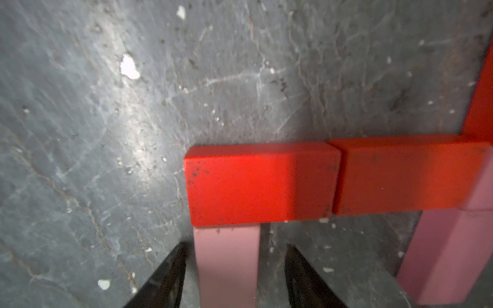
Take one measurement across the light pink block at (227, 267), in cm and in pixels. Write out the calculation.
Actual size ≈ 2.9 cm
Endpoints: (197, 269), (258, 265)
Size in the image = √((258 - 197)² + (269 - 265)²) = 61 px
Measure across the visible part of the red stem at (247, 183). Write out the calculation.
Actual size ≈ 6.0 cm
Endpoints: (186, 186), (336, 181)
Size in the image = √((336 - 186)² + (186 - 181)²) = 150 px
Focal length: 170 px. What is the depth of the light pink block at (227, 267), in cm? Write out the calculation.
Distance = focal length × actual size / size in the image = 170 × 2.9 / 61 = 8.1 cm
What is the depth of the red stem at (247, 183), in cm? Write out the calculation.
Distance = focal length × actual size / size in the image = 170 × 6.0 / 150 = 6.8 cm
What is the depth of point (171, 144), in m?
0.077
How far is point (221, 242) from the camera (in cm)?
7.8
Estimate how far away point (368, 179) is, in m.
0.072
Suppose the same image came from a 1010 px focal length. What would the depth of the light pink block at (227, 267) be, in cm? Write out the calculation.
Distance = focal length × actual size / size in the image = 1010 × 2.9 / 61 = 48.0 cm
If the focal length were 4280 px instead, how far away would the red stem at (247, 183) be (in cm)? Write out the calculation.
Distance = focal length × actual size / size in the image = 4280 × 6.0 / 150 = 171.2 cm
